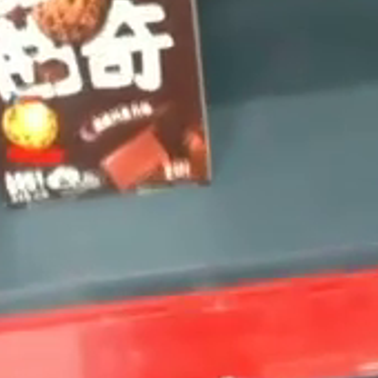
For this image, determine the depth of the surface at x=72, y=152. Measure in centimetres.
I'd estimate 30.3 centimetres.
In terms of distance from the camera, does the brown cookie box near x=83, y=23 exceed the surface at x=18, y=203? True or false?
False
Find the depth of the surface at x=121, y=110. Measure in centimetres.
It's roughly 29.4 centimetres from the lens.
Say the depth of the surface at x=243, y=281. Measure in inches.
Roughly 10.8 inches from the viewpoint.
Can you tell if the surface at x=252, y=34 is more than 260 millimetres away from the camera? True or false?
True
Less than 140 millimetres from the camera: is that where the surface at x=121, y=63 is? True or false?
False
